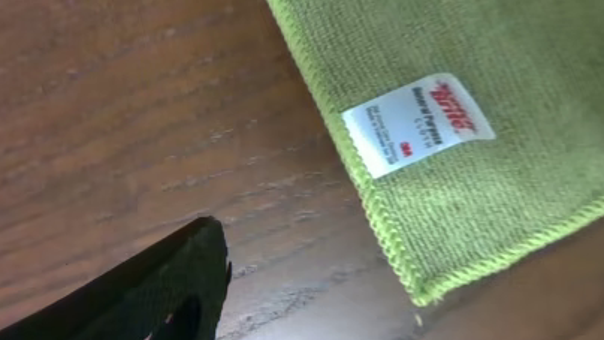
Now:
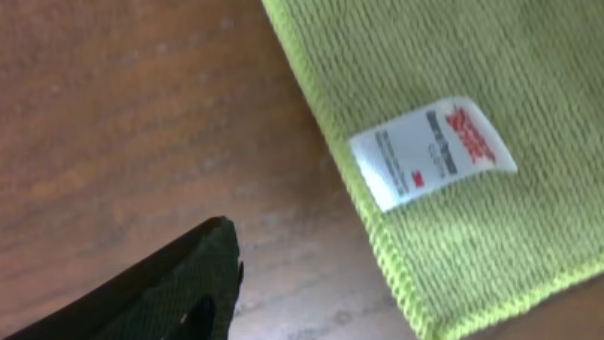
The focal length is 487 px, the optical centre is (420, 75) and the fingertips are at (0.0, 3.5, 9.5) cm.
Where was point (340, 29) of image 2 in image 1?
[333, 14]
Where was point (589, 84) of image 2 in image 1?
[561, 61]
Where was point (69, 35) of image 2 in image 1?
[85, 21]
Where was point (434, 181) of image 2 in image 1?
[421, 150]
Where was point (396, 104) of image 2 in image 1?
[386, 81]
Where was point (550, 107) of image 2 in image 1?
[526, 82]
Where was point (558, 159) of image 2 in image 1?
[533, 129]
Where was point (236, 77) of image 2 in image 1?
[240, 57]
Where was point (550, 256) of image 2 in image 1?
[528, 218]
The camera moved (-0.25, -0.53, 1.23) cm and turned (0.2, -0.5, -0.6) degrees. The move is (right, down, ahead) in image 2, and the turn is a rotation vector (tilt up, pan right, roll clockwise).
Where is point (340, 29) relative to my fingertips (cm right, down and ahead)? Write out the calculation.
Match in image 1: (333, 14)
Lens distortion: small
With the camera's turn undone = (333, 14) rotated by (-0.2, 0.5, 0.6) degrees = (338, 15)
Shift in y = 15 − 29 = -14 px
Pixels from centre = 15 − 75 = -60 px
Depth = (focal length × move down − pixels from centre × move ahead) ÷ shift = (487 × (-0.53) − (-60) × 1.23) ÷ (-14) = (-258.11 − (-73.8)) ÷ (-14) = -184.31 ÷ (-14) = 13.2 cm
Right of the camera = (x − centre x) × depth ÷ focal length = (340 − 420) × 13.2 ÷ 487 = -2.2 cm
Down from the camera = (y − centre y) × depth ÷ focal length = (29 − 75) × 13.2 ÷ 487 = -1.2 cm
From the fingertips = (right, down, depth) − fingertips = (-2.2, -1.2, 13.2) − (0.0, 3.5, 9.5) = (-2.2, -4.7, 3.7) cm
Between the fingers? no
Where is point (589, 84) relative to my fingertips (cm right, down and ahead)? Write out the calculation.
Match in image 1: (561, 61)
Lens distortion: small
With the camera's turn undone = (561, 61) rotated by (-0.2, 0.5, 0.6) degrees = (566, 64)
Shift in x = 566 − 589 = -23 px
Pixels from centre = 566 − 420 = 146 px
Depth = (focal length × move right − pixels from centre × move ahead) ÷ shift = (487 × (-0.25) − 146 × 1.23) ÷ (-23) = (-121.75 − 179.58) ÷ (-23) = -301.33 ÷ (-23) = 13.1 cm
Right of the camera = (x − centre x) × depth ÷ focal length = (589 − 420) × 13.1 ÷ 487 = 4.5 cm
Down from the camera = (y − centre y) × depth ÷ focal length = (84 − 75) × 13.1 ÷ 487 = 0.2 cm
From the fingertips = (right, down, depth) − fingertips = (4.5, 0.2, 13.1) − (0.0, 3.5, 9.5) = (4.5, -3.3, 3.6) cm
Between the fingers? no
